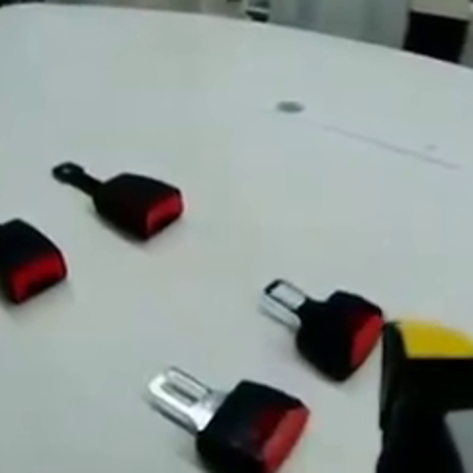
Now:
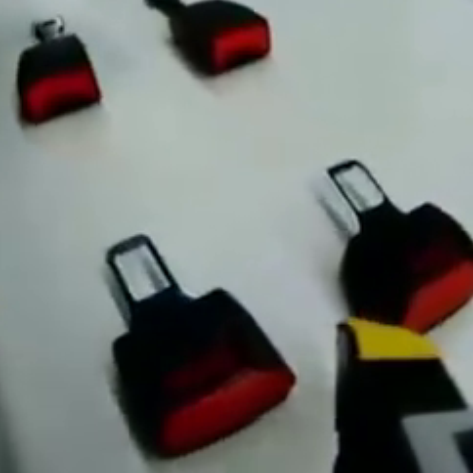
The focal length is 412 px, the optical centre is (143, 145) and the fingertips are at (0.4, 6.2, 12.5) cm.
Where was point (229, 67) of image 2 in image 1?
[156, 230]
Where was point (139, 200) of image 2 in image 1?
[138, 344]
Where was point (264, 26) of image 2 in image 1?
[178, 194]
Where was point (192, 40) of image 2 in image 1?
[117, 211]
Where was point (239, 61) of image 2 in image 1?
[163, 224]
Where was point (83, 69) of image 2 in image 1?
[51, 252]
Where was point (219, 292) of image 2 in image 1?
[244, 382]
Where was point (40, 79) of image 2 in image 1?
[17, 266]
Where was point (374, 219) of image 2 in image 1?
[305, 313]
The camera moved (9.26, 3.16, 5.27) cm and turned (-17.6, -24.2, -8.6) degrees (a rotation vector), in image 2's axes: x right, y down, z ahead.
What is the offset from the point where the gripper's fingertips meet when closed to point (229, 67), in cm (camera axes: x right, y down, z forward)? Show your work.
In image 1: (156, 230)
Lens distortion: small
With the camera's turn undone = (156, 230) rotated by (17.6, 24.2, 8.6) degrees = (338, 118)
Disparity in x = 338 - 229 = 109 px
Pixels from centre = 338 - 143 = 195 px
Depth = (focal length * move right - pixels from centre * move ahead) / disparity = (412 * 9.26 - 195 * 5.27) / 109 = (3815.12 - 1027.65) / 109 = 2787.47 / 109 = 25.6 cm
Right of the camera ~ 5.5 cm
Down from the camera ~ -5.0 cm
From the fingertips = (right, down, depth) - fingertips = (5.5, -5.0, 25.6) - (0.4, 6.2, 12.5) = (5.1, -11.2, 13.1) cm
Between the fingers? no
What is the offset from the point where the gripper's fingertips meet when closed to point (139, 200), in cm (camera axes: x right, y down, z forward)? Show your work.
In image 1: (138, 344)
Lens distortion: noticeable, but triangulation still works here
With the camera's turn undone = (138, 344) rotated by (17.6, 24.2, 8.6) degrees = (293, 222)
Disparity in x = 293 - 139 = 154 px
Pixels from centre = 293 - 143 = 150 px
Depth = (focal length * move right - pixels from centre * move ahead) / disparity = (412 * 9.26 - 150 * 5.27) / 154 = (3815.12 - 790.5) / 154 = 3024.62 / 154 = 19.6 cm
Right of the camera = (x - centre x) * depth / focal length = (139 - 143) * 19.6 / 412 = -0.2 cm
Down from the camera = (y - centre y) * depth / focal length = (200 - 145) * 19.6 / 412 = 2.6 cm
From the fingertips = (right, down, depth) - fingertips = (-0.2, 2.6, 19.6) - (0.4, 6.2, 12.5) = (-0.6, -3.6, 7.1) cm
Between the fingers? no
